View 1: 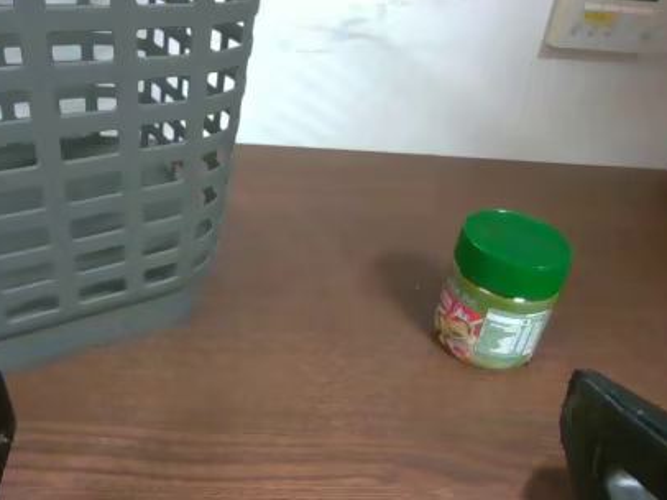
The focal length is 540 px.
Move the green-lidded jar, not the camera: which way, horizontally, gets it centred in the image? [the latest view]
left
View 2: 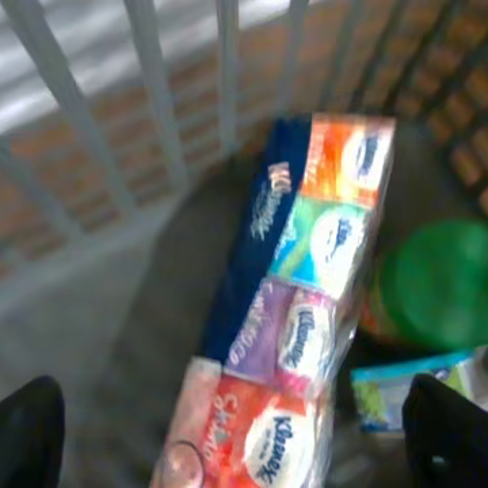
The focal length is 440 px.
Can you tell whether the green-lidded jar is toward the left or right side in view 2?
right
